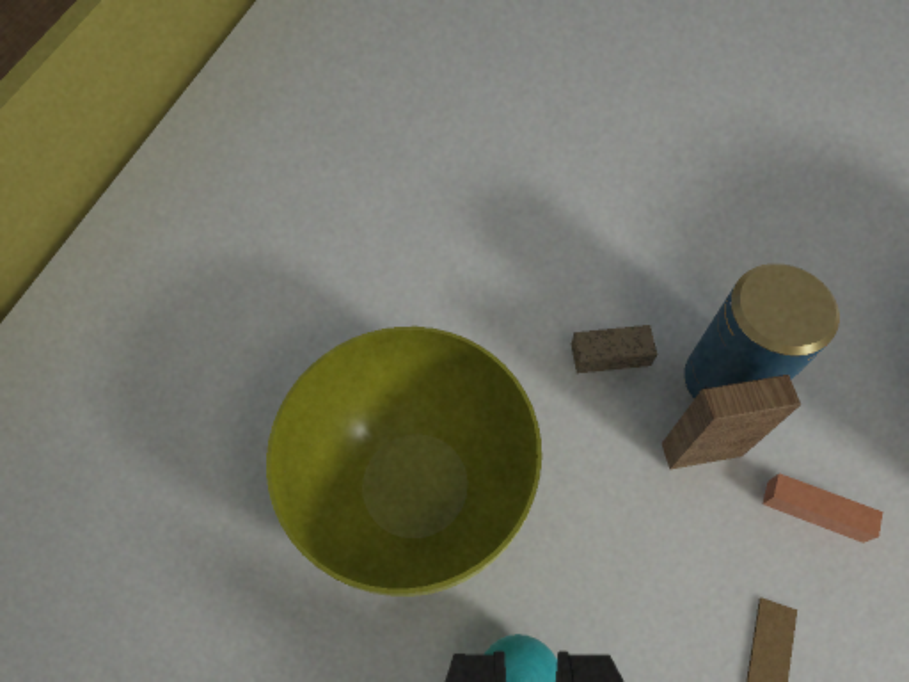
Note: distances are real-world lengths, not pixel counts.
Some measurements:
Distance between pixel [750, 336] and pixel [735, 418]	2.0 in
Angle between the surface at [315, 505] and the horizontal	56 deg
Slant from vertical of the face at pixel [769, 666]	90 deg
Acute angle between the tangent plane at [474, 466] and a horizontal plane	37 deg
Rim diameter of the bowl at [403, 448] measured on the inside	6.5 in
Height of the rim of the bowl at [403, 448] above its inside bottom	3.4 in
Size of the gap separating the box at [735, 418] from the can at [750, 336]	0.3 in
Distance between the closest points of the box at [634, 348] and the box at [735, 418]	2.5 in
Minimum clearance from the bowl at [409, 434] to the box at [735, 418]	4.0 in
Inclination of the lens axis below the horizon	64 deg
